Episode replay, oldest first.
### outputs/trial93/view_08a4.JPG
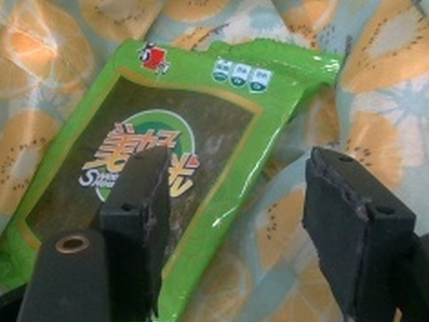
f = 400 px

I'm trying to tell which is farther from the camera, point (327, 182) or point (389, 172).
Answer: point (389, 172)
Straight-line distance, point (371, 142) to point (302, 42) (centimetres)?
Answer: around 10.4 cm
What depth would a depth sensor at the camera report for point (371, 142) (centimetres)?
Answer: around 12.8 cm
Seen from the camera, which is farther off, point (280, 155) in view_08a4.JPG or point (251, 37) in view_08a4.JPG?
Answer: point (251, 37) in view_08a4.JPG
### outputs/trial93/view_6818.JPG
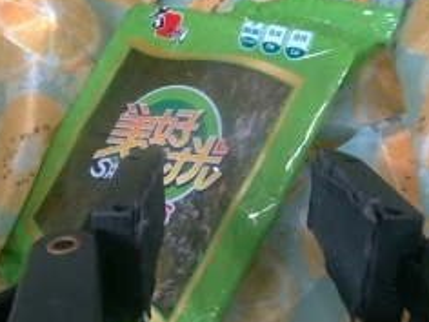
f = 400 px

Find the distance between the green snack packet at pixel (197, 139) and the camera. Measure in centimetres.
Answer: around 14.5 cm
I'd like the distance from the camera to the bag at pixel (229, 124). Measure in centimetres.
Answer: around 14.1 cm
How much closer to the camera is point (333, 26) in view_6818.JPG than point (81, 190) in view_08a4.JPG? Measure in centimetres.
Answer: 3.4 cm
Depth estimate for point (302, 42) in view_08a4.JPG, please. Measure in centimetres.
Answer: around 21.5 cm
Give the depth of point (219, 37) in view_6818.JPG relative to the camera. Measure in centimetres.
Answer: around 15.6 cm
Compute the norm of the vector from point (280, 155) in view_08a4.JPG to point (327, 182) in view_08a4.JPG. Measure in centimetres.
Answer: around 8.4 cm
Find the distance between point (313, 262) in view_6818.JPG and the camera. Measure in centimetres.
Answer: around 12.0 cm
